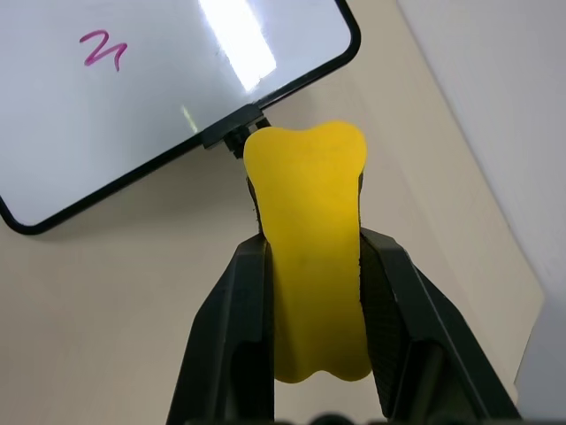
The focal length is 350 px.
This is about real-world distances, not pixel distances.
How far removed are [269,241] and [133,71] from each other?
0.133 meters

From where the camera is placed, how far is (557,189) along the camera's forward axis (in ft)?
1.141

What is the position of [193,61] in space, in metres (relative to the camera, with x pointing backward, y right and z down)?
(-0.170, -0.042, -0.074)

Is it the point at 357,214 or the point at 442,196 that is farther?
the point at 442,196

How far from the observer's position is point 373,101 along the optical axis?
0.320 metres

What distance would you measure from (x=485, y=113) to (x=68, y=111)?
1.237 feet

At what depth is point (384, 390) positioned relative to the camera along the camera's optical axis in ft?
0.236

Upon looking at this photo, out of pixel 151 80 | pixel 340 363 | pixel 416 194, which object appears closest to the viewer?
pixel 340 363

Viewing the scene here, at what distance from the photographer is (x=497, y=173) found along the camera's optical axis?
14.99 inches

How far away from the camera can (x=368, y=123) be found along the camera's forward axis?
31.4 cm

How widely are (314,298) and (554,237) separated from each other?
0.408 m

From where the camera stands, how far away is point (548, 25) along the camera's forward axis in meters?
0.292

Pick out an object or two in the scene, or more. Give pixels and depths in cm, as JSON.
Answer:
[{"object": "yellow eraser", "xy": [309, 257], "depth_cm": 8.5}]

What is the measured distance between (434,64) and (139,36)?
317mm

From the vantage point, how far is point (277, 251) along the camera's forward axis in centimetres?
8.6

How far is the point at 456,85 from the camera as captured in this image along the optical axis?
367 millimetres

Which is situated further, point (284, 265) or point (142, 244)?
point (142, 244)

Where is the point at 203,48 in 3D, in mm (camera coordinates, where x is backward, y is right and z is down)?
(-169, -36, -80)
